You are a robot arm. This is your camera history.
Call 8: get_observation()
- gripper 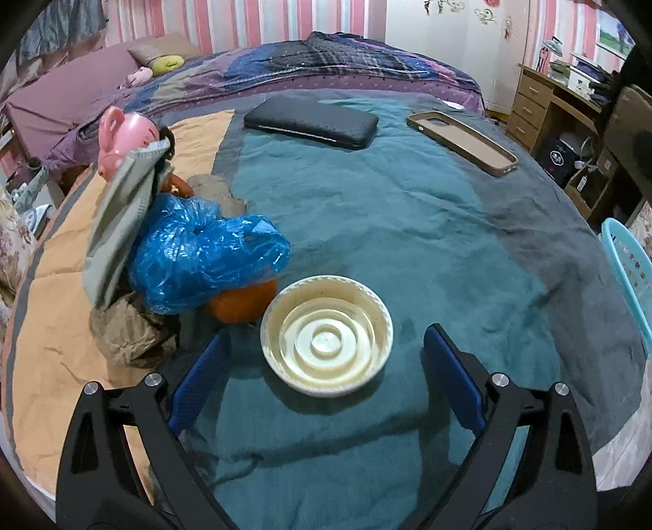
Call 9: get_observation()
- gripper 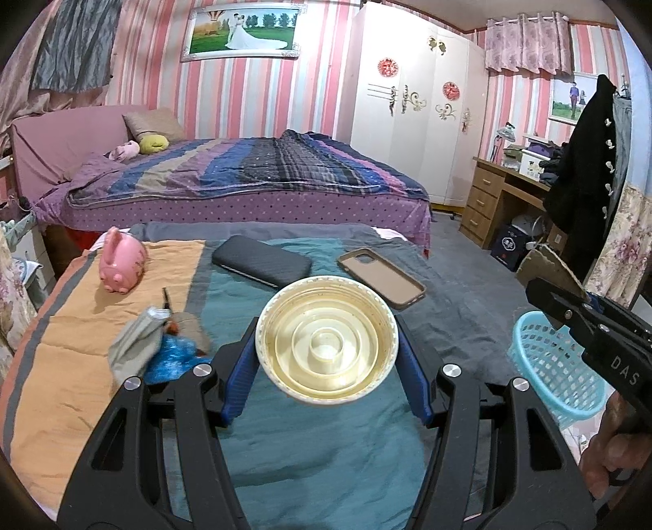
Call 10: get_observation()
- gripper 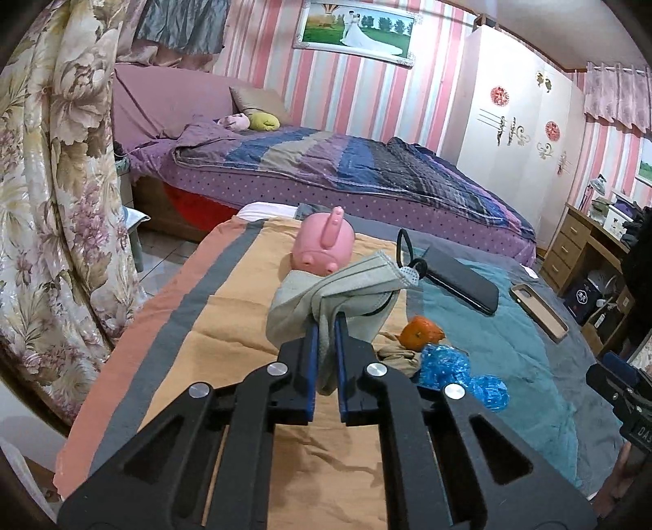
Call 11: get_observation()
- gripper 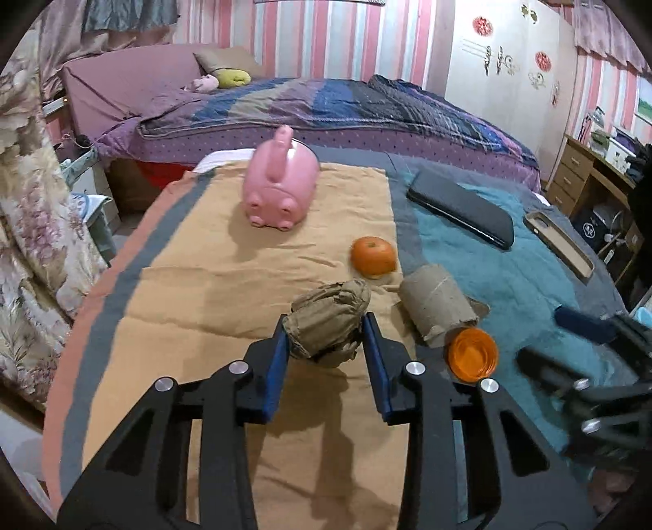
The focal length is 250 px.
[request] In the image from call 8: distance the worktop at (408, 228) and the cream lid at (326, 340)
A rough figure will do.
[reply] 10 centimetres
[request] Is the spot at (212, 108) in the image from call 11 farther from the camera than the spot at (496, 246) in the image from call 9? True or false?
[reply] False
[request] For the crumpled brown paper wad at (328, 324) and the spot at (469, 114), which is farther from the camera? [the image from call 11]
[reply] The spot at (469, 114)
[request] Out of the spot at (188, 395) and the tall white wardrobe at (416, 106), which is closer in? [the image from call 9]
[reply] The spot at (188, 395)
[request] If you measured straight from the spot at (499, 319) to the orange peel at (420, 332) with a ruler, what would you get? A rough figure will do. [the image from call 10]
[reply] 21 centimetres
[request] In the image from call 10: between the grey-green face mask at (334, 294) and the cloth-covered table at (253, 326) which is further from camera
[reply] The cloth-covered table
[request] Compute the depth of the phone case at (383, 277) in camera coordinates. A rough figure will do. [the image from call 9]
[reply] 40 centimetres
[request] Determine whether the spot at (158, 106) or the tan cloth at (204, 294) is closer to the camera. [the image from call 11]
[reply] The tan cloth at (204, 294)
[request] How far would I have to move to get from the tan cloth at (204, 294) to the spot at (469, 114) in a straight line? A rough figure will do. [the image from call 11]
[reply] 152 centimetres
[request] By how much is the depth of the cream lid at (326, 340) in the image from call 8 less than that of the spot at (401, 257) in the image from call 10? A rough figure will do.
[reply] 28 centimetres
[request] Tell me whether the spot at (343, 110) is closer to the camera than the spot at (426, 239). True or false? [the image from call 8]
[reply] False
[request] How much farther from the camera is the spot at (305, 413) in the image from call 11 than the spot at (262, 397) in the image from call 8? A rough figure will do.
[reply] 2 centimetres
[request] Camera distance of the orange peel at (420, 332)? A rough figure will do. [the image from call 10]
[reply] 22 centimetres
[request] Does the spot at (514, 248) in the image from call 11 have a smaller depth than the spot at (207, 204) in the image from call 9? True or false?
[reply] True
